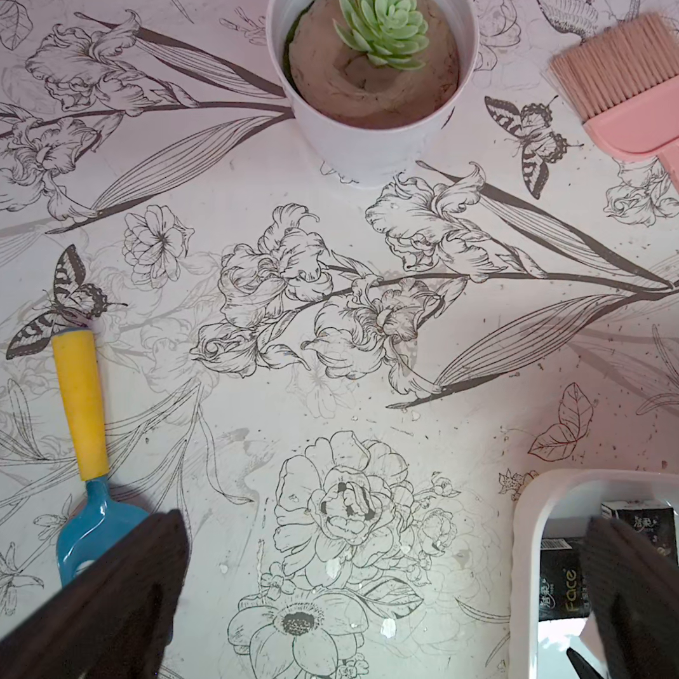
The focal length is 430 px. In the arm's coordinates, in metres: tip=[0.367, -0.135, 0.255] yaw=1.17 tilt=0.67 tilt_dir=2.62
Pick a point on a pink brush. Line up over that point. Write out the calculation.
Pink brush: pixel (634, 101)
Going straight down, the gripper lands at: (364, 431)
Gap right in the image: about 0.241 m
Gap up in the image: about 0.265 m
Image right, in the arm's axes = (cos(yaw), sin(yaw)) = (cos(1.17), sin(1.17)) = (0.390, 0.921)
Image up, in the arm's axes = (-sin(yaw), cos(yaw)) = (-0.921, 0.390)
Move = gap right * image right + gap up * image up = 0.241 * (0.390, 0.921) + 0.265 * (-0.921, 0.390) = (-0.150, 0.325) m
New position = tip + move = (0.367, -0.135) + (-0.150, 0.325) = (0.217, 0.190) m
Distance to move = sqrt((-0.150)^2 + 0.325^2) = 0.358 m
Already lined up (within 0.02 m)? 0.358 >= 0.02, so no
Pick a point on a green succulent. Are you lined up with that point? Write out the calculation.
Green succulent: pixel (385, 26)
Going straight down, the gripper lands at: (364, 431)
Gap right in the image: about 0.008 m
Gap up in the image: about 0.226 m
Image right, in the arm's axes = (cos(yaw), sin(yaw)) = (cos(1.17), sin(1.17)) = (0.390, 0.921)
Image up, in the arm's axes = (-sin(yaw), cos(yaw)) = (-0.921, 0.390)
Move = gap right * image right + gap up * image up = 0.008 * (0.390, 0.921) + 0.226 * (-0.921, 0.390) = (-0.205, 0.096) m
New position = tip + move = (0.367, -0.135) + (-0.205, 0.096) = (0.162, -0.039) m
Distance to move = sqrt((-0.205)^2 + 0.096^2) = 0.226 m
Lined up (within 0.02 m)? 0.226 >= 0.02, so no
